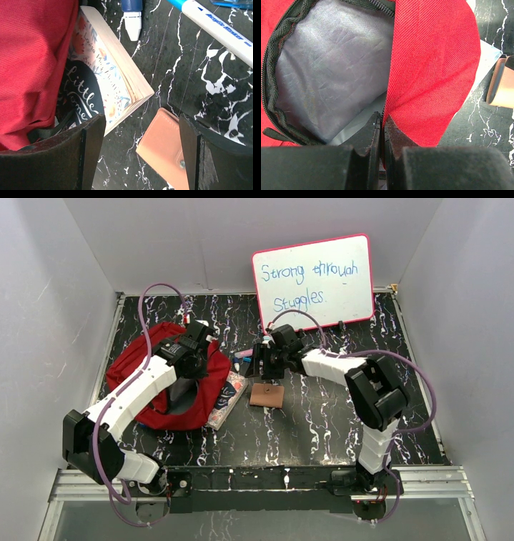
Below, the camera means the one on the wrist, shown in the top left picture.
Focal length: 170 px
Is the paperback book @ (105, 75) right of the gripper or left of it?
Left
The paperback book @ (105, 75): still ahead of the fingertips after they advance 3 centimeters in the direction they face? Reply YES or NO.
YES
